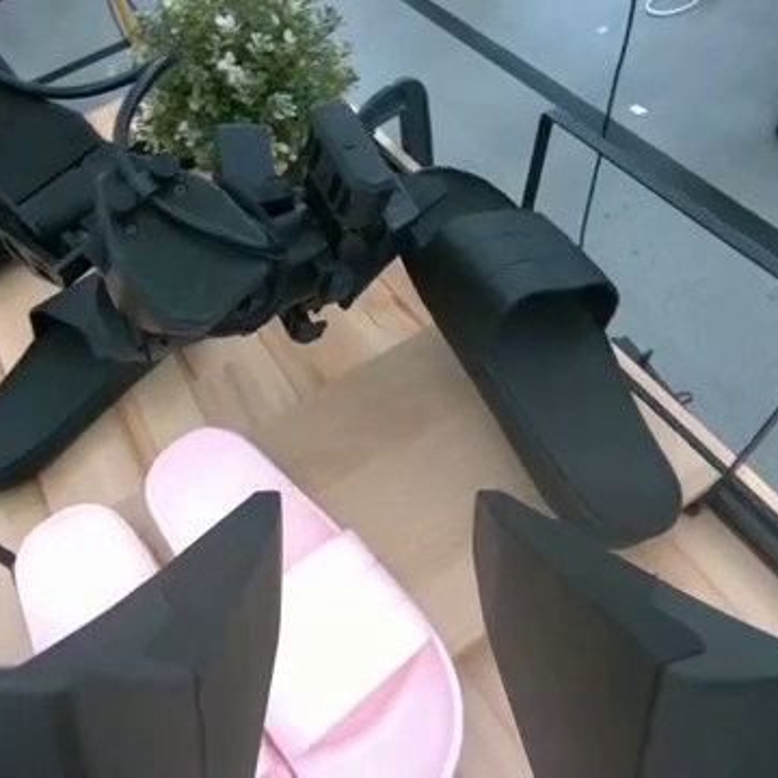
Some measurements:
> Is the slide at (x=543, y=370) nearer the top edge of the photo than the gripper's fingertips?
yes
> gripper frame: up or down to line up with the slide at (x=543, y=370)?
down
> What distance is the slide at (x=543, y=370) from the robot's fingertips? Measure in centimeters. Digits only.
33.0
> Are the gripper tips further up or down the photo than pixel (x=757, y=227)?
down
